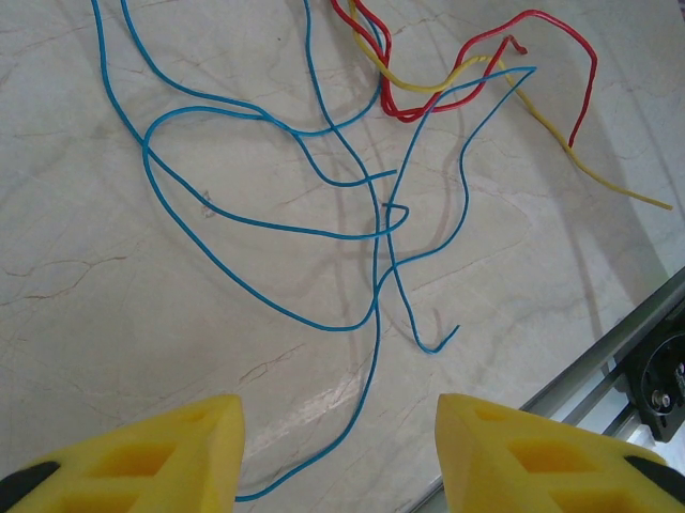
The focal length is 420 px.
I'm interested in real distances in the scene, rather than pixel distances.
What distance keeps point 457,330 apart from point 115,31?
21.4 centimetres

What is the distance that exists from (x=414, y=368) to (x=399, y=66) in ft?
0.551

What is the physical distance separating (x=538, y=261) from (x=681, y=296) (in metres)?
0.203

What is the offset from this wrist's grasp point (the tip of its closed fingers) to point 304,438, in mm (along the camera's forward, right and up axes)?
(88, -15, -43)

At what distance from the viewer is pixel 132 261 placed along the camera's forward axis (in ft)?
0.515

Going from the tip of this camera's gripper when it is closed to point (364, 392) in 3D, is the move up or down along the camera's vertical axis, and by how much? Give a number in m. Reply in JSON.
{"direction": "down", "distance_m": 0.029}

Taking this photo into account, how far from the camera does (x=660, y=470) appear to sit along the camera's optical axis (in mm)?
60

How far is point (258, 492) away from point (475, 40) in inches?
9.36

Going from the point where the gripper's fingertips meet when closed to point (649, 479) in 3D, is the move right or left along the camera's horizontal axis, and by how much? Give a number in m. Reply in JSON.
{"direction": "right", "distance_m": 0.043}

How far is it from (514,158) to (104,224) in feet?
0.813

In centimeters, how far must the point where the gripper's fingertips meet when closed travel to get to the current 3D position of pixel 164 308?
9.6

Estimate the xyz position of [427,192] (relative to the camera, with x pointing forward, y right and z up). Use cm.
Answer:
(23.7, 5.1, 3.7)

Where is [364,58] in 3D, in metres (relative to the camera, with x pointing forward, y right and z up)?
(0.227, 0.015, 0.109)

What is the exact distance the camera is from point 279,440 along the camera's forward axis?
17.5 centimetres

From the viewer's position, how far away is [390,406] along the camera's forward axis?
0.672ft

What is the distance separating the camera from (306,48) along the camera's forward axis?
20.8cm

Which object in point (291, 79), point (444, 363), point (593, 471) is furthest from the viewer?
point (444, 363)

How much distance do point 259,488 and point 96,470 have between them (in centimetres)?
12.2

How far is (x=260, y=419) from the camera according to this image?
0.567ft

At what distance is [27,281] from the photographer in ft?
0.459

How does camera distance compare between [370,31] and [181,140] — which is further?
[370,31]

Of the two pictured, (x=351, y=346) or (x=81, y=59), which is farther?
(x=351, y=346)

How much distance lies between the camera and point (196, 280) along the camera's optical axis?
0.550ft

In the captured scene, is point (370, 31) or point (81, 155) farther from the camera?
point (370, 31)

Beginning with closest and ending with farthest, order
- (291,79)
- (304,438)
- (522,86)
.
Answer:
(304,438), (291,79), (522,86)

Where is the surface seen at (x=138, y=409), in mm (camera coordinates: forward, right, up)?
(151, -72, -55)

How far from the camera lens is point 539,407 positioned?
0.852ft
